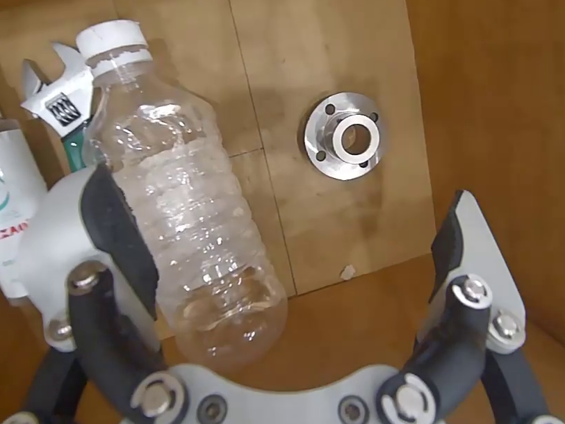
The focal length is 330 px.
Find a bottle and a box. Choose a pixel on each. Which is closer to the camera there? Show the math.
Bottle: pixel (185, 208), depth ≈ 15.9 cm
Box: pixel (549, 14), depth ≈ 12.5 cm
Compare the depths: 12.5 < 15.9
Closer: box
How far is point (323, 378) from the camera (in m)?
0.181
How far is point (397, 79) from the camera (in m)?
0.223
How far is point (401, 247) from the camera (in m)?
0.249
